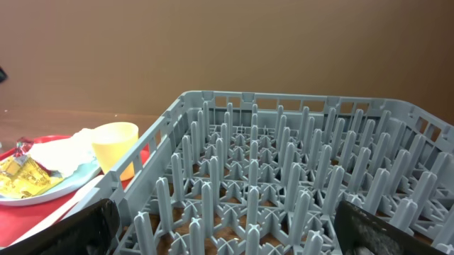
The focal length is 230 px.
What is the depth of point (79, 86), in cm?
65.2
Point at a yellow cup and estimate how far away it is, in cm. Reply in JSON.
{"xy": [115, 135], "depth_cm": 39.0}
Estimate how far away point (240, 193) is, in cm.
34.6
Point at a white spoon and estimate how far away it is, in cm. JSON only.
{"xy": [59, 212], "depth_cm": 31.5}
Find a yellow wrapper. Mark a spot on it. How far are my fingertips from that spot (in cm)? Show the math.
Where the fingertips would meet: pixel (224, 211), depth ≈ 9.5 cm
Yellow wrapper: pixel (25, 180), depth ≈ 34.9 cm
Ahead = object depth − fingertip depth = 34.9 − 9.5 = 25.4 cm
Right of the fingertips ≈ -30.5 cm
Down from the fingertips ≈ 4.8 cm
Distance = √(ahead² + right² + down²) = √(25.4² + (-30.5)² + 4.8²) = 40.0 cm
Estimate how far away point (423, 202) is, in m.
0.307
